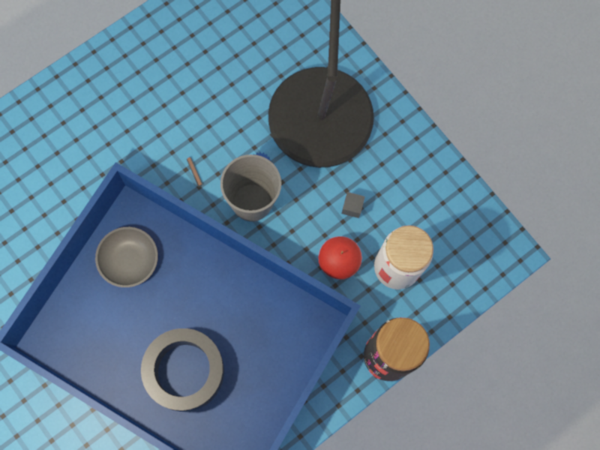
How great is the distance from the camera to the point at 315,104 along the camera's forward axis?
1351 mm

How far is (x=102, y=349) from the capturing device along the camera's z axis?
1.264 metres

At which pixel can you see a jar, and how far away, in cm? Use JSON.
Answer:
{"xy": [397, 349], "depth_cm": 112.9}

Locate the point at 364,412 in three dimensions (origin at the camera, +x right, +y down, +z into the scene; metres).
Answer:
(0.141, 0.410, 1.951)

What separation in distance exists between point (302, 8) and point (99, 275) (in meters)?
0.524

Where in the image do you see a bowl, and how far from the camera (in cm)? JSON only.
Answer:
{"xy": [126, 257], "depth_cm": 129.4}

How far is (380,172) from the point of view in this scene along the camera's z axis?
4.418 feet

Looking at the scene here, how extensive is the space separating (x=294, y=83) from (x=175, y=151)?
0.686 ft

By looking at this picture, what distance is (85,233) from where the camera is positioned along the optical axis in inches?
50.26

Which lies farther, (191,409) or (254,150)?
(254,150)

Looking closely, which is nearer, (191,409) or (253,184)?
(191,409)

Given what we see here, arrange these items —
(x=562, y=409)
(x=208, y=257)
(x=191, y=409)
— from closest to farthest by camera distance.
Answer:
(x=191, y=409) < (x=208, y=257) < (x=562, y=409)

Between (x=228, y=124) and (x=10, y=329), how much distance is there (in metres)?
0.436

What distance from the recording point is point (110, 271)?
1.285m

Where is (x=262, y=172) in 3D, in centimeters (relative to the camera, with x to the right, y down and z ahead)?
(-5.3, -7.6, 128.1)

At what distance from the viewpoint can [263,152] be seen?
133.0 cm

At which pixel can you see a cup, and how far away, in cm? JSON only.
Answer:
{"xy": [250, 186], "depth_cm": 133.0}

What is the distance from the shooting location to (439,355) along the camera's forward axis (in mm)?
1987

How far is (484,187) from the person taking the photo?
1.346m

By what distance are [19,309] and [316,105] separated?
1.716 ft
